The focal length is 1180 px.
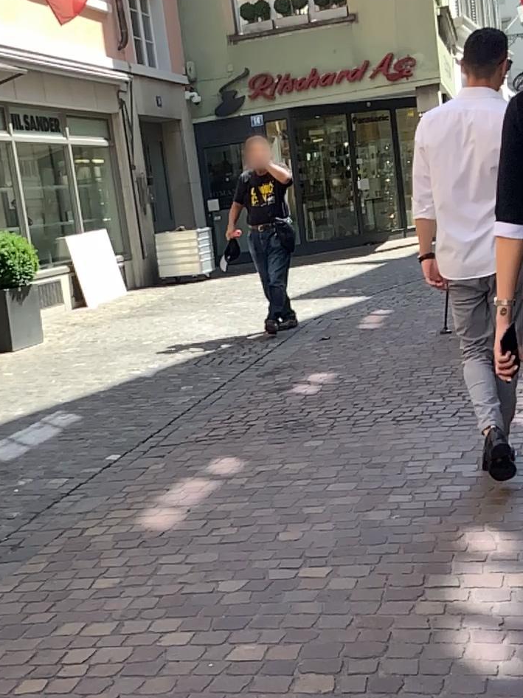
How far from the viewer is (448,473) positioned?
4944 mm

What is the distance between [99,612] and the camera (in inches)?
148

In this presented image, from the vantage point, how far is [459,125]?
4.55 m

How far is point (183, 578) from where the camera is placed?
400 cm

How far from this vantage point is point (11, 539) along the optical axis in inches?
187
